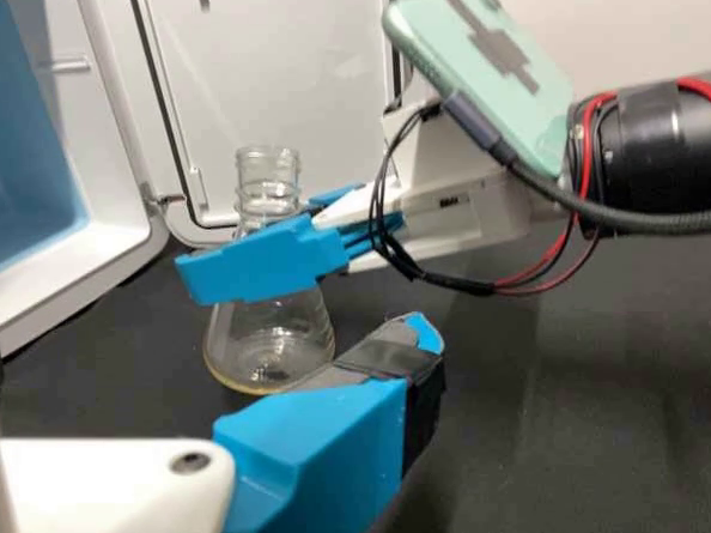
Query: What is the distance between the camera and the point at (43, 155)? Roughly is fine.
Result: 21 in
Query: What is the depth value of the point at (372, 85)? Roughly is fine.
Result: 19 in
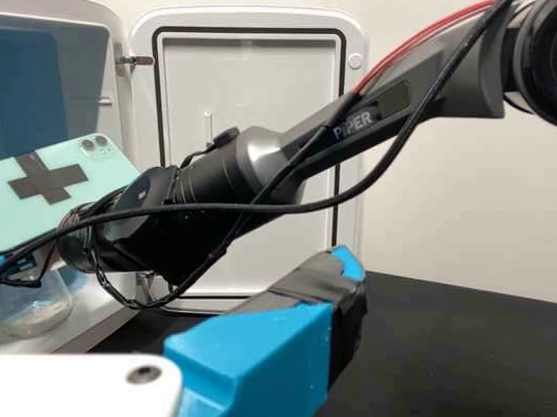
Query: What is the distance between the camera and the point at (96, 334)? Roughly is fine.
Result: 21 in
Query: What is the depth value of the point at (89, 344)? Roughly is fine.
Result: 21 in
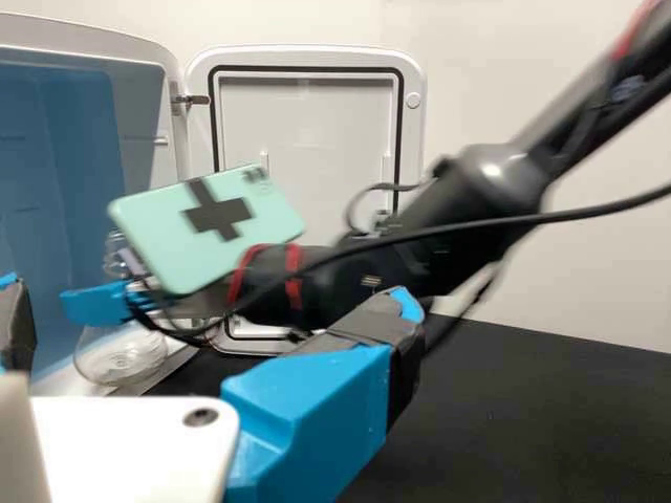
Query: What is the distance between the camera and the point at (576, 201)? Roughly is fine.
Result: 25 in
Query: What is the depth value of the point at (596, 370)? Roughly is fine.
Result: 23 in
